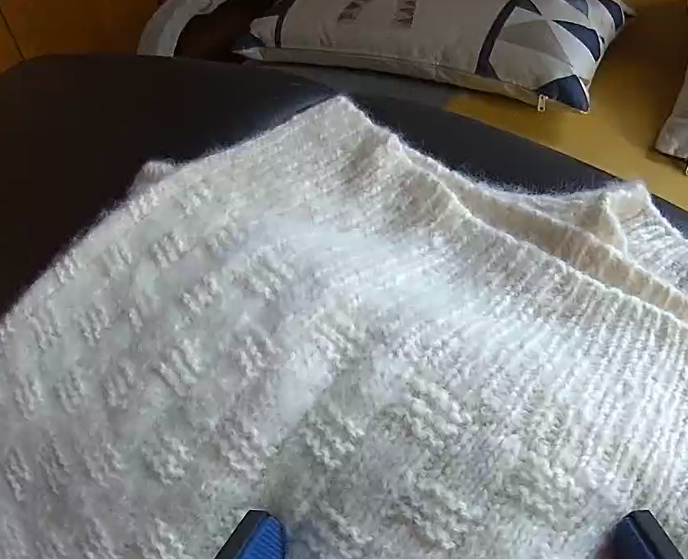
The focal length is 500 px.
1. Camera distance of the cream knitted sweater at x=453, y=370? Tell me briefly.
Maybe 0.126 meters.
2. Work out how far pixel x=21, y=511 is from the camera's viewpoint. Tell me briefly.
Depth: 0.128 meters.
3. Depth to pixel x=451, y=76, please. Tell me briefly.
Close to 0.593 meters.
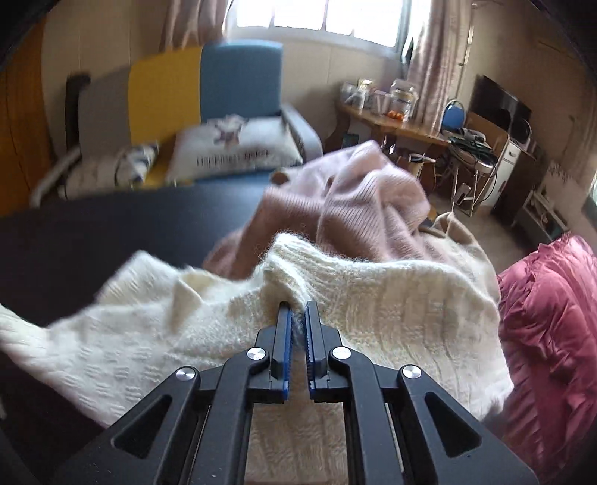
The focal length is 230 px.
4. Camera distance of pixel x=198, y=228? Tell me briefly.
Maybe 0.337 meters.
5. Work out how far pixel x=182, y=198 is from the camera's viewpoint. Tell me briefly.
Depth: 0.391 meters.
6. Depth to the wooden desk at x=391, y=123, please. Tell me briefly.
Close to 0.912 meters.
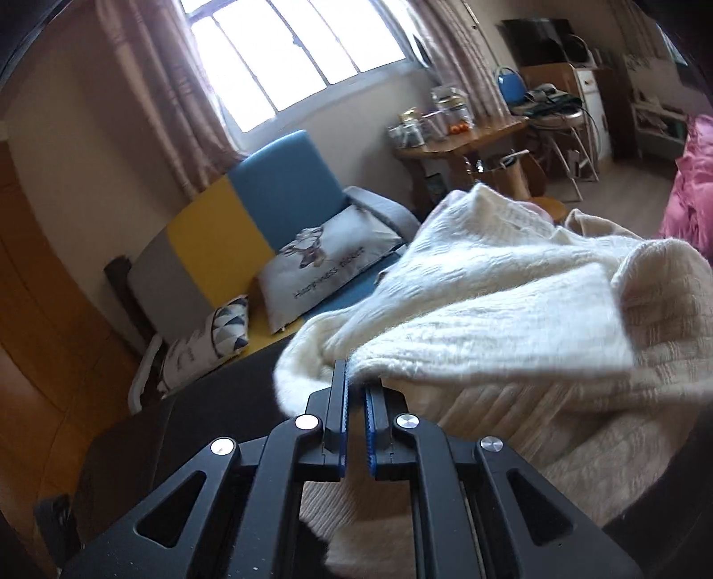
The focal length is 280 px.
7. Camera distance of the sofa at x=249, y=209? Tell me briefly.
Maybe 1.027 meters.
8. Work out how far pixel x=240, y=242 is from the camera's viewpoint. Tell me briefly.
Depth: 1.058 meters.
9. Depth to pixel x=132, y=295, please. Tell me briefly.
Close to 1.097 meters.
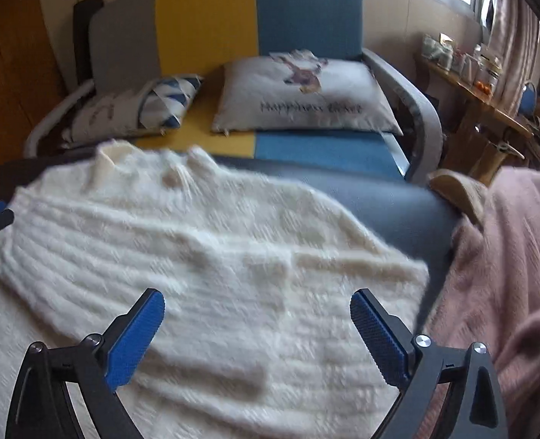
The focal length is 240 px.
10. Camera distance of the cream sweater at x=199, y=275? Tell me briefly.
Maybe 0.140 meters.
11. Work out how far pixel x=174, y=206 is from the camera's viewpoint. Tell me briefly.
Depth: 0.183 meters.
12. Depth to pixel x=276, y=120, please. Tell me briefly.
Close to 0.590 meters.
